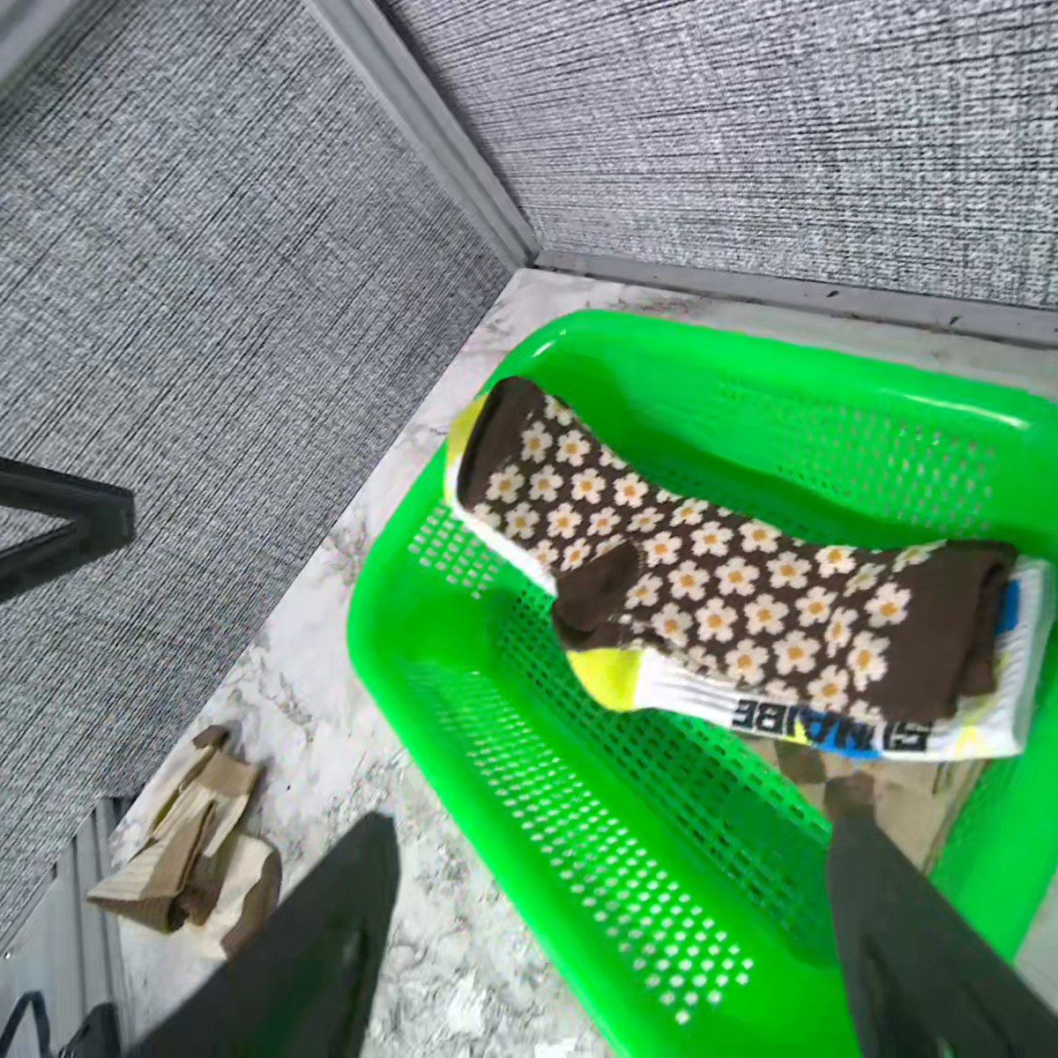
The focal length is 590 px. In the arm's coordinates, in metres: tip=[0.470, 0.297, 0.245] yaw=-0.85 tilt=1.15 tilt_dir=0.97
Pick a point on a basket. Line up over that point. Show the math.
Basket: at (653, 846)
Going straight down, the gripper lands at: (867, 927)
Offset right in the picture ≈ -0.092 m
Offset up in the picture ≈ 0.032 m
Picture right, in the arm's axes = (cos(yaw), sin(yaw)) = (cos(-0.85), sin(-0.85)) = (0.660, -0.751)
Picture up, in the arm's axes = (-sin(yaw), cos(yaw)) = (0.751, 0.660)
Move = offset right × picture right + offset up × picture up = -0.092 × (0.660, -0.751) + 0.032 × (0.751, 0.660) = (-0.037, 0.090) m
Target = tip + move = (0.470, 0.297) + (-0.037, 0.090) = (0.433, 0.387) m
Distance to move = √((-0.037)² + 0.090²) = 0.097 m
Lined up to begin with (within 0.02 m)? 0.097 ≥ 0.02, so no
